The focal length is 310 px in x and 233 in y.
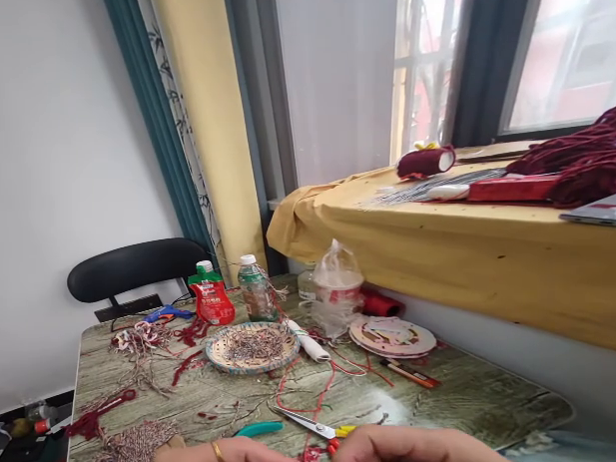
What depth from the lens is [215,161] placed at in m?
0.805

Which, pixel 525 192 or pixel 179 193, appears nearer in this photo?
pixel 525 192

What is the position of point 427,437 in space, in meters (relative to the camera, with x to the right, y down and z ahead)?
(0.061, 0.139, 0.168)

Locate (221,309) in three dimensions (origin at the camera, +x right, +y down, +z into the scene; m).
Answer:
(-0.190, 0.243, 0.713)

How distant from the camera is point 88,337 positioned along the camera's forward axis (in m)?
0.662

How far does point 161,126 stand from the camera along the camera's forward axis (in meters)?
0.875

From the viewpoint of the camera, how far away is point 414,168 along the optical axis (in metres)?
0.886

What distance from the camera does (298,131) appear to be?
0.826 m

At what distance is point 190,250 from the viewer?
3.271 ft

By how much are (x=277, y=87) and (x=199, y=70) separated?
0.169 m

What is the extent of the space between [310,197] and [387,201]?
0.182 meters

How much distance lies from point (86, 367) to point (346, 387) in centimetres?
53.7

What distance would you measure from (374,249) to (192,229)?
22.73 inches

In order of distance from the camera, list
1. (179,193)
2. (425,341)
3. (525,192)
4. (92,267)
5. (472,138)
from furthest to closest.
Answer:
1. (472,138)
2. (179,193)
3. (92,267)
4. (425,341)
5. (525,192)

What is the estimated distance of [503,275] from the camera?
0.542 m

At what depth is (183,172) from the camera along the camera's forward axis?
0.916 m

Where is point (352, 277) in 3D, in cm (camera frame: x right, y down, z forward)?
(8.6, 12.3, 69.0)

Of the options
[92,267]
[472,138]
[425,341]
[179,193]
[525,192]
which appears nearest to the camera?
[525,192]

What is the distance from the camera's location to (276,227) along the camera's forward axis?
0.872 meters

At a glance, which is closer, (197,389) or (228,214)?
(197,389)

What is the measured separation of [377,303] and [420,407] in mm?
283

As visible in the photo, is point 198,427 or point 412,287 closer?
point 198,427

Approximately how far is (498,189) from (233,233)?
0.533 m
